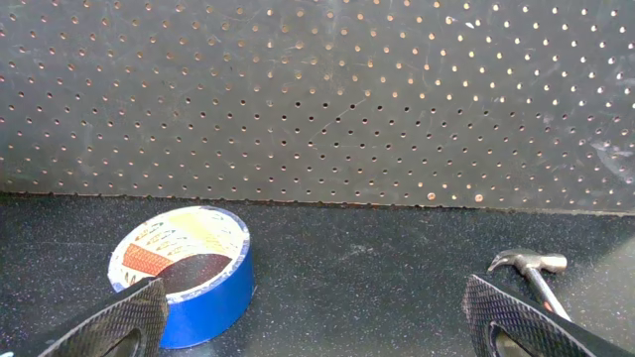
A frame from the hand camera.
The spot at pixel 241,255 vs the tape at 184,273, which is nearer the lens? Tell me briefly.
The spot at pixel 241,255 is in front.
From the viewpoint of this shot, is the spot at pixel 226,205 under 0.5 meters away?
Yes.
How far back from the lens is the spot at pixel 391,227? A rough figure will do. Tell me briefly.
That's 0.32 meters.
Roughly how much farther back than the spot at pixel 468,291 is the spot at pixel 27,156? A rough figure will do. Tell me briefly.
The spot at pixel 27,156 is farther by 0.23 meters.
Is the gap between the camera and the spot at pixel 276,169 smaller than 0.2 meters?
No.
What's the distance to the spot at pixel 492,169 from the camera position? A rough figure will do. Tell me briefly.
Depth: 0.33 meters.
